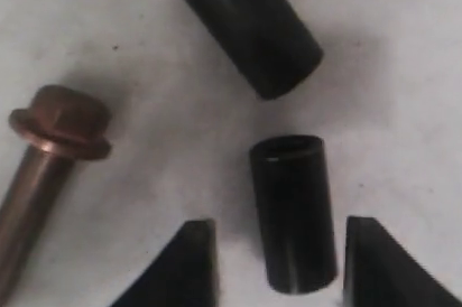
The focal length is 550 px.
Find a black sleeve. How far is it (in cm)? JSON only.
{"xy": [294, 215], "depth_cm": 12.6}
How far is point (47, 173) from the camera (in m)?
0.11
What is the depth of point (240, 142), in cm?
14.0
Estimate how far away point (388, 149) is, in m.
0.15
